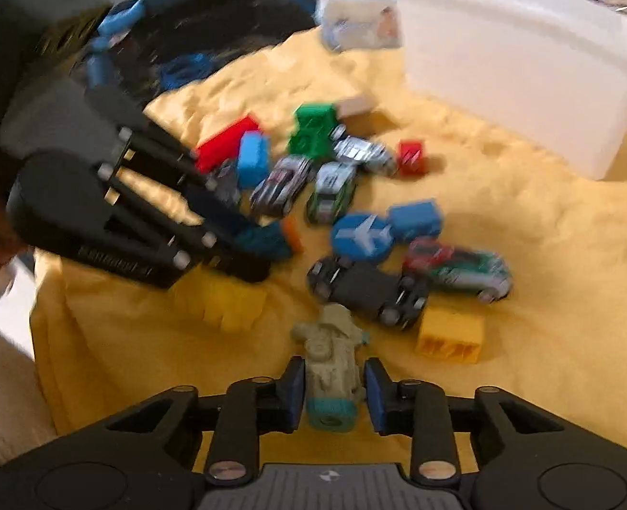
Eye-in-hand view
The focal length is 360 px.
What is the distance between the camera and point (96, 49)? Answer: About 430 mm
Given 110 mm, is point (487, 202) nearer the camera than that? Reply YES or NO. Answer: NO
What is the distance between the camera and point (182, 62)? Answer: About 896 mm
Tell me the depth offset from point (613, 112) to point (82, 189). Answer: About -63 mm
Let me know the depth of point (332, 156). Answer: About 273 mm
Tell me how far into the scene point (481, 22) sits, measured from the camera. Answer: About 230 mm
